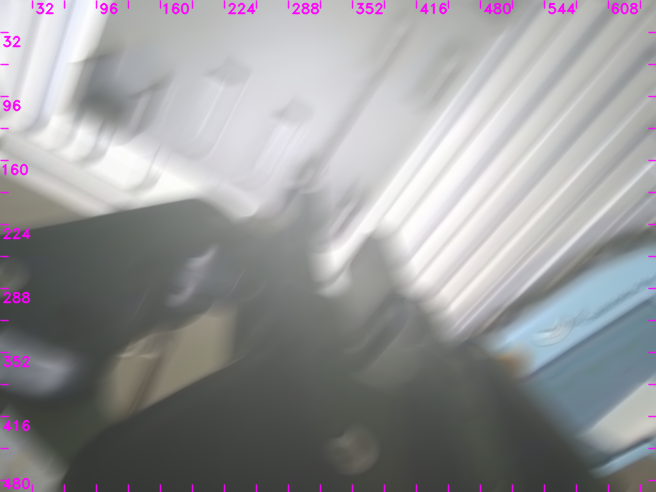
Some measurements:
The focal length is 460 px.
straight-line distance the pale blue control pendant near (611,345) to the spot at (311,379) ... 38.1 centimetres.
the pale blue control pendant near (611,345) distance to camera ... 36.8 centimetres.
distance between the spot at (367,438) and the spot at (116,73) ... 29.5 centimetres.
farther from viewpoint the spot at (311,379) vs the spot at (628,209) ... The spot at (628,209).
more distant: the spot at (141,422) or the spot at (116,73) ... The spot at (116,73).
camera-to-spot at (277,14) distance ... 27.2 centimetres.
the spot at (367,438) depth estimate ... 6.6 centimetres.
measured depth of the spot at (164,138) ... 30.5 centimetres.
